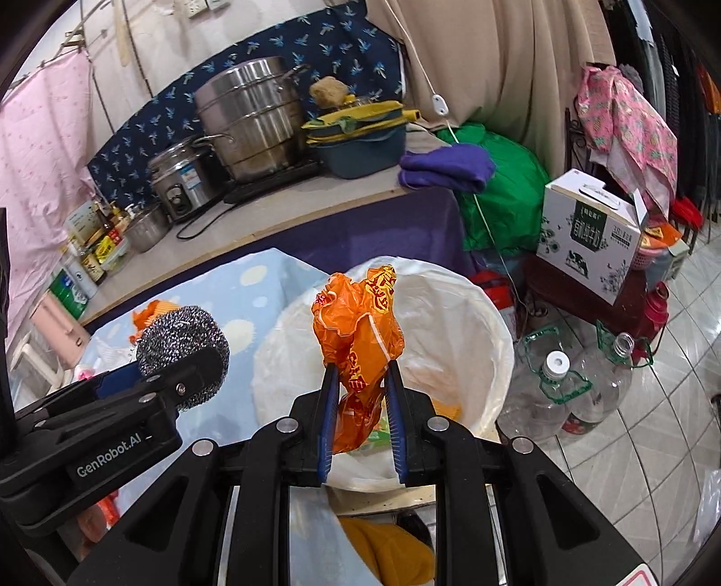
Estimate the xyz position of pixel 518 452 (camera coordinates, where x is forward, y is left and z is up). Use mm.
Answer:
(60, -43, -41)

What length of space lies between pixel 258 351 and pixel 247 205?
518mm

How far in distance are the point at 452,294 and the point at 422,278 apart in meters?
0.040

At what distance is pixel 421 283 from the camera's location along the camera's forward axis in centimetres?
31.6

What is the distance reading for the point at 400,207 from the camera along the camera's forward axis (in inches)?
24.34

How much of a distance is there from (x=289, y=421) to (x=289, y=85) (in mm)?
757

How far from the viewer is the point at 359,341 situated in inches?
4.37

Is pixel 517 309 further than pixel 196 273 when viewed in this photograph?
Yes

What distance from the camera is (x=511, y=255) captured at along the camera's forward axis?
2.320ft

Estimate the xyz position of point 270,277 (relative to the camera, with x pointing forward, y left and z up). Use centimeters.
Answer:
(44.7, 15.4, 4.3)

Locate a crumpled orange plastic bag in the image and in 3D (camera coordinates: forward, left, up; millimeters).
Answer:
(355,325), at (115, 3, -9)

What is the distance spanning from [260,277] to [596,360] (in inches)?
32.33

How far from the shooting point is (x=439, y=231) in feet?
2.201

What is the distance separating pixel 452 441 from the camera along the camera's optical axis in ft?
0.223

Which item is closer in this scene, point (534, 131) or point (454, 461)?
point (454, 461)

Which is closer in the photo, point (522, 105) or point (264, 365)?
point (264, 365)

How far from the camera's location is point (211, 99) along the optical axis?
0.475 metres

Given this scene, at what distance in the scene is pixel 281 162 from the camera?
644 mm
